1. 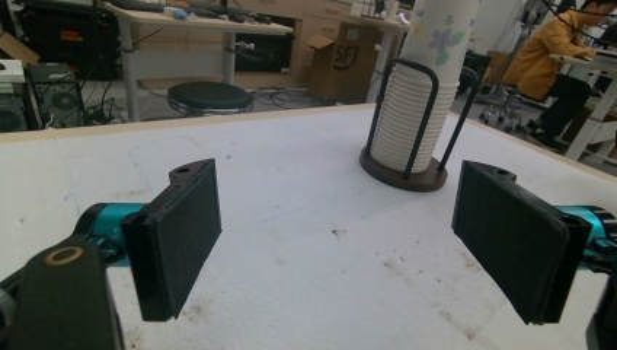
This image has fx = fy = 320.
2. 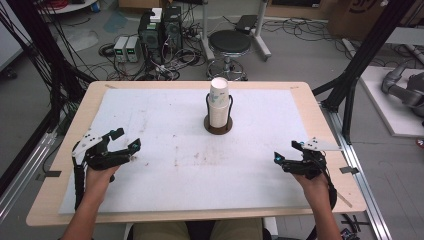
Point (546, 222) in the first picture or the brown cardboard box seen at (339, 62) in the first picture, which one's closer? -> point (546, 222) in the first picture
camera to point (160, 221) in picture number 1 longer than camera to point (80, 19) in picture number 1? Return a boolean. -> False
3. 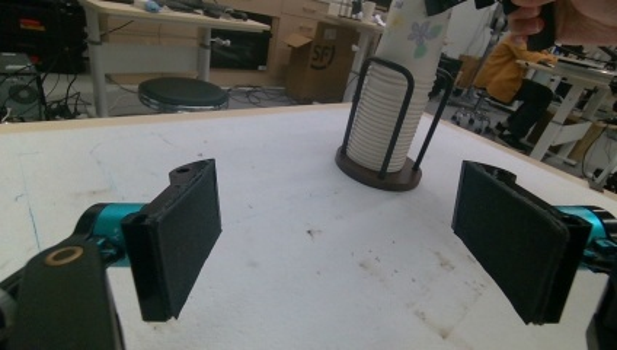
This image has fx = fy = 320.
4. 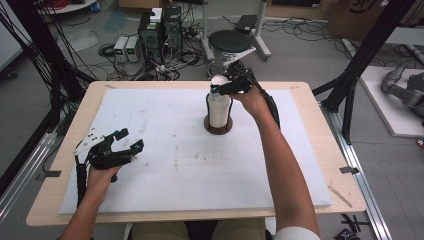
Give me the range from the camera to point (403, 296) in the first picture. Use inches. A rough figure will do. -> 9
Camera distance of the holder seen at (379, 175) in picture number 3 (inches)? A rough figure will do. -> 14
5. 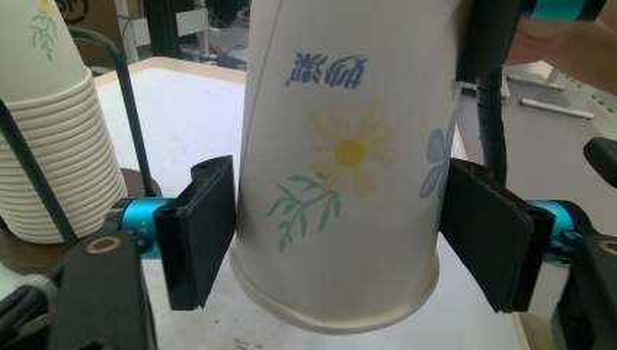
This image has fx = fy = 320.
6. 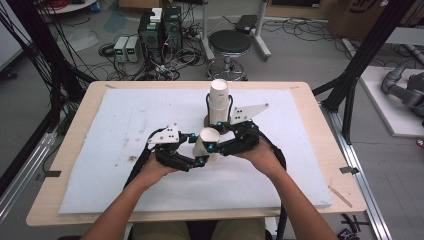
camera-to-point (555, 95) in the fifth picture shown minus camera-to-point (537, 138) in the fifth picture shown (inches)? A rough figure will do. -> 36
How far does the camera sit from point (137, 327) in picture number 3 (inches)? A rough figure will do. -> 7
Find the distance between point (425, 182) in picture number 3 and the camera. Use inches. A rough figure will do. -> 16
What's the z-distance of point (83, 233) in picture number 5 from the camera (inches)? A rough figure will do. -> 8
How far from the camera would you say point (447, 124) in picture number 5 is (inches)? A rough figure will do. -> 3
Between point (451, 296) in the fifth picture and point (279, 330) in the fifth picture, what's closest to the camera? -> point (279, 330) in the fifth picture
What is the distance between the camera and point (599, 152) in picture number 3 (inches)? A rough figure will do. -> 101
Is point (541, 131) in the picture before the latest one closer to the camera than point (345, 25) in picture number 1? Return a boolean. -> True
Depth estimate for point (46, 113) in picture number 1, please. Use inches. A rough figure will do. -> 51
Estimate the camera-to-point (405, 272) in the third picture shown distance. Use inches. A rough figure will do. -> 10
